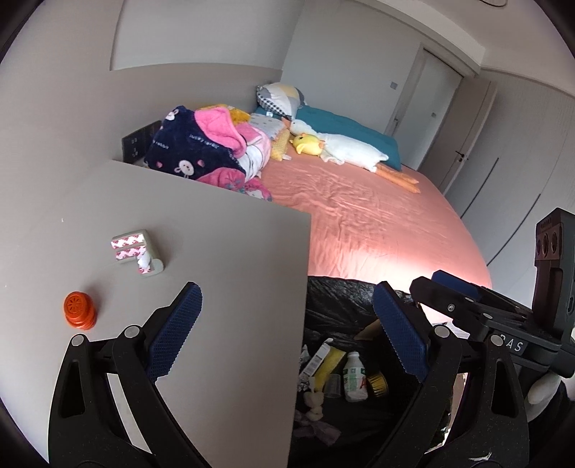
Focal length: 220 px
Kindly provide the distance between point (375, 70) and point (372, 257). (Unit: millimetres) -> Just about 2571 millimetres.
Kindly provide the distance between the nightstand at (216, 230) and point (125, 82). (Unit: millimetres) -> Just about 427 millimetres.
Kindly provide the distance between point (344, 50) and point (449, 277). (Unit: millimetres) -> Just about 2925 millimetres.
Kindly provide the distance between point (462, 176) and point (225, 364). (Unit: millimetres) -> Just about 3002 millimetres.
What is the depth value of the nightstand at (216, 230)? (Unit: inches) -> Somewhere near 13 inches.
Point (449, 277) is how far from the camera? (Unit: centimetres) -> The depth is 18 centimetres.
